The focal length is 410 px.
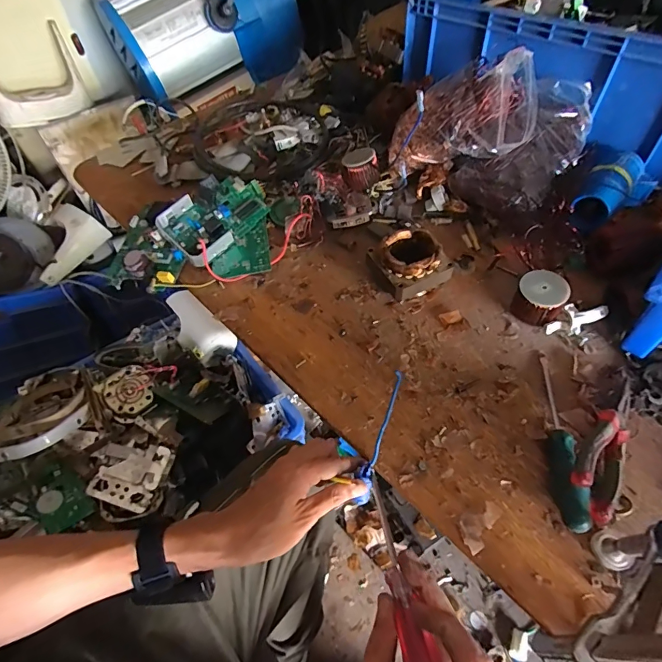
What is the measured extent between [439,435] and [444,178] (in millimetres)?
393

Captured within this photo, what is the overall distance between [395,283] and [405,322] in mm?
50

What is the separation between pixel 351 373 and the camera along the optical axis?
0.47 m

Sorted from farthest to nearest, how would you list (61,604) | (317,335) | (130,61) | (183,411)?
(130,61) → (183,411) → (317,335) → (61,604)

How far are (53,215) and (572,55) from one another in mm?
1210

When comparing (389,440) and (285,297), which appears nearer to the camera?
(389,440)

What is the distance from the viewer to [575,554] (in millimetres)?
347

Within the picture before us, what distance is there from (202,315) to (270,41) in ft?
2.47

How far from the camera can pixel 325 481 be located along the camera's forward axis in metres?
0.40

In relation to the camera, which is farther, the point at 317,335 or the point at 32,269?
the point at 32,269

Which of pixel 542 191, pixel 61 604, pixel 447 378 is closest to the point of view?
pixel 61 604

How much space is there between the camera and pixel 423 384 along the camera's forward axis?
44.9cm

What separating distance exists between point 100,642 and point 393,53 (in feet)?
3.07

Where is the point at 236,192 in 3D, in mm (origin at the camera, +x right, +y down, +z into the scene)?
(-141, -206, 615)

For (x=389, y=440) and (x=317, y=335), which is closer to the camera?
(x=389, y=440)

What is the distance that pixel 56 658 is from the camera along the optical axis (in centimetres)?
41.5

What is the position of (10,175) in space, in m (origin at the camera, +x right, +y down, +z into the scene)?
(-0.858, -0.415, 1.099)

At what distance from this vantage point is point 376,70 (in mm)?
756

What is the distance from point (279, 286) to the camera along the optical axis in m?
0.55

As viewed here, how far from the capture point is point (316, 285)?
55.0 centimetres

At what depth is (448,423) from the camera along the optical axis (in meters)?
0.42

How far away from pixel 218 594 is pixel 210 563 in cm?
17.7

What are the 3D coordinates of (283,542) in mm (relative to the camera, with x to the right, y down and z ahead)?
(-42, 186, 362)
